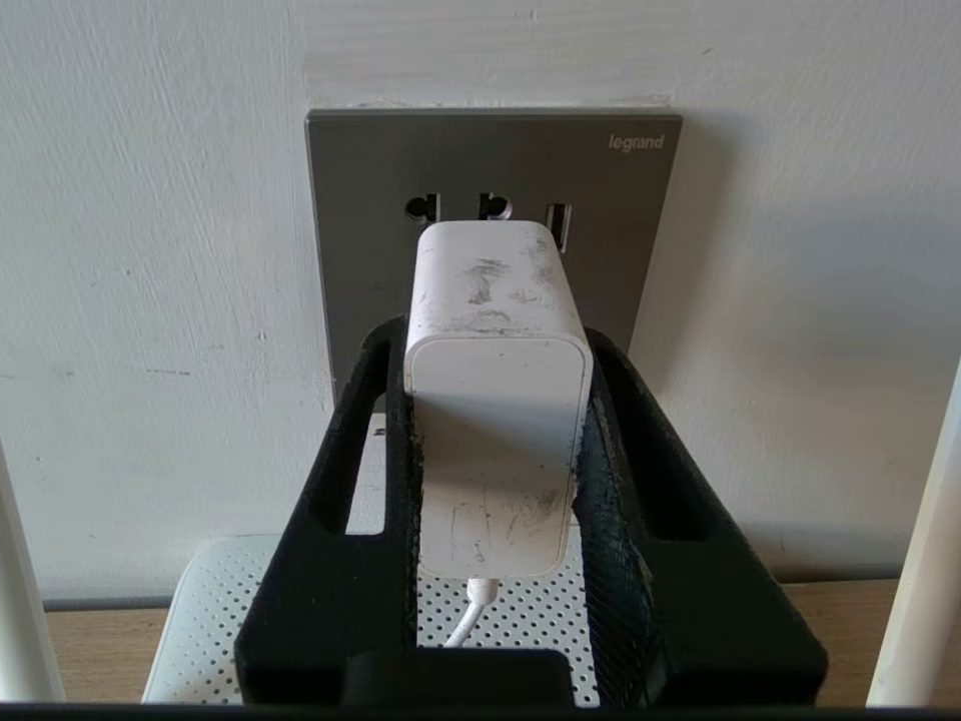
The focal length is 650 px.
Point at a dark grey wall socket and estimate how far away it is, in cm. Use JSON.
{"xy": [564, 168], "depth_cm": 16.4}
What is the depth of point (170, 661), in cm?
21.8
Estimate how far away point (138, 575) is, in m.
0.27
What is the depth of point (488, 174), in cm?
16.5
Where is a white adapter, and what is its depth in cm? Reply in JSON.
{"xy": [497, 343], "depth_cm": 10.0}
